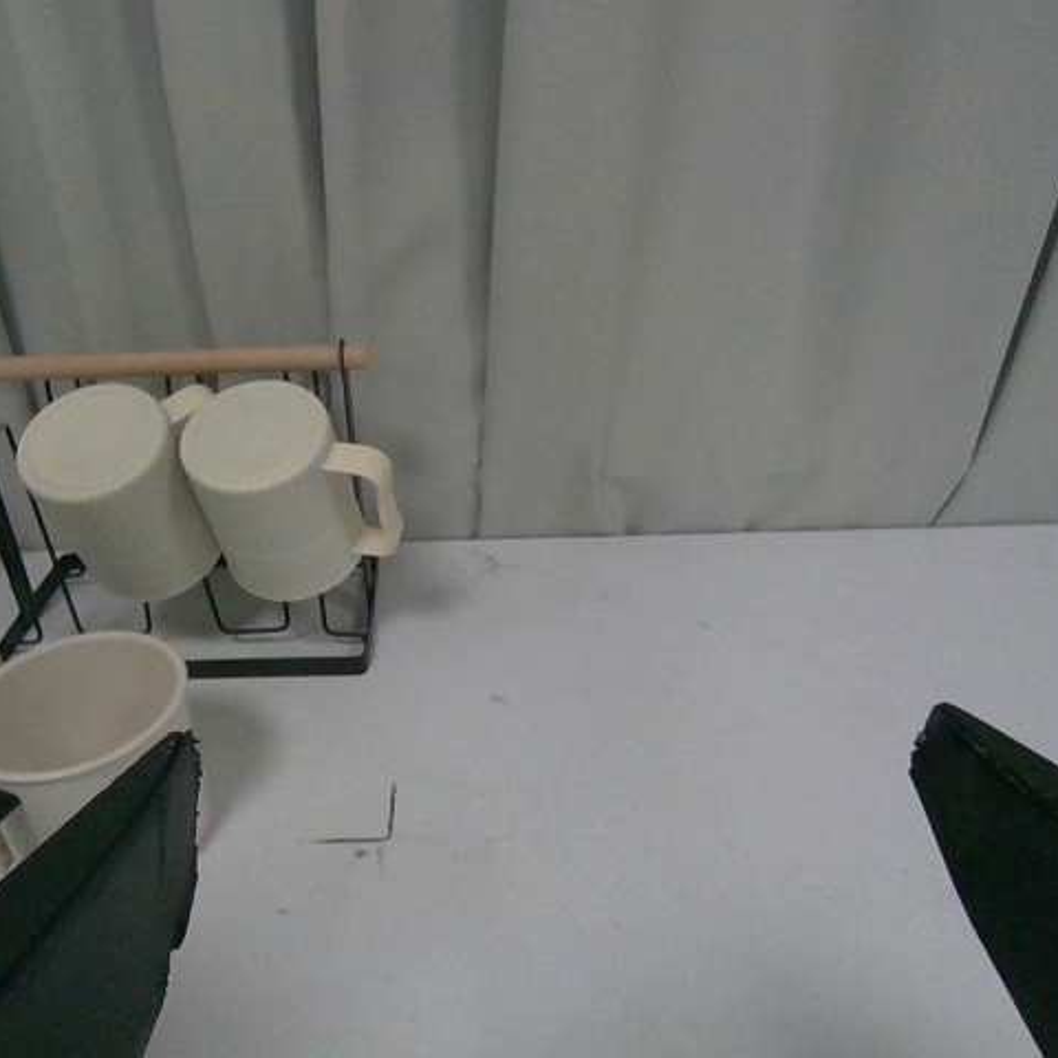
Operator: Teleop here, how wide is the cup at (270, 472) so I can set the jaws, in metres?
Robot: 0.090
